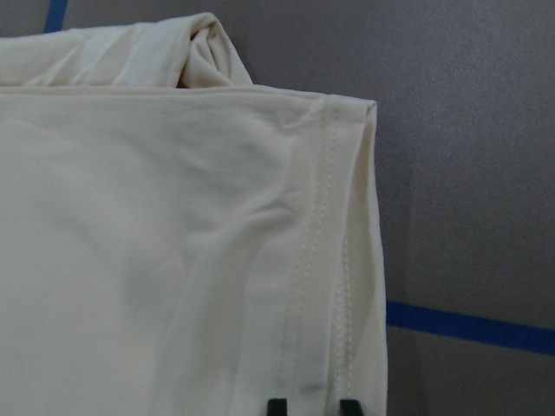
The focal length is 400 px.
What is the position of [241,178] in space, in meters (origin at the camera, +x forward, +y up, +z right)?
(0.169, 0.012, -0.016)

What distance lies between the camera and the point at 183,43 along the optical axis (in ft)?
0.580

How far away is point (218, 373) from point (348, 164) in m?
0.099

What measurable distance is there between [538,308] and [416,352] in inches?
2.03

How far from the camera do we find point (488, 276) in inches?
6.44

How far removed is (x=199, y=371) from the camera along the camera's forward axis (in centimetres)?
16.1

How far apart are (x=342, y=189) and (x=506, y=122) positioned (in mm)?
78

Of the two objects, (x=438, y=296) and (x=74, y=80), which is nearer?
(x=438, y=296)

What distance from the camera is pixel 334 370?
15.3 cm

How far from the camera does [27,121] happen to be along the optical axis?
18.4 cm

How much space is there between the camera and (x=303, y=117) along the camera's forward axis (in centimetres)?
16.8

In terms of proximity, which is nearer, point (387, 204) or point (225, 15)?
point (387, 204)

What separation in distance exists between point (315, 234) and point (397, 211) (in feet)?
0.127

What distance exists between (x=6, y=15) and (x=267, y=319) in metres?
0.210

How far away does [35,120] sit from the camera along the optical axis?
183 millimetres

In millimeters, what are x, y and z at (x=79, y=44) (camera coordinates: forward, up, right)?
(186, 76, -93)

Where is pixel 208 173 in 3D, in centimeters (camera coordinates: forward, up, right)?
(17.2, 1.4, -3.0)

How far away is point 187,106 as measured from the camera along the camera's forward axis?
172mm

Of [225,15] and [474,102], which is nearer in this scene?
[474,102]

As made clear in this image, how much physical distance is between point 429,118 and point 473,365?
4.09 inches

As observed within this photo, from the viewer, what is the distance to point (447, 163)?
172mm
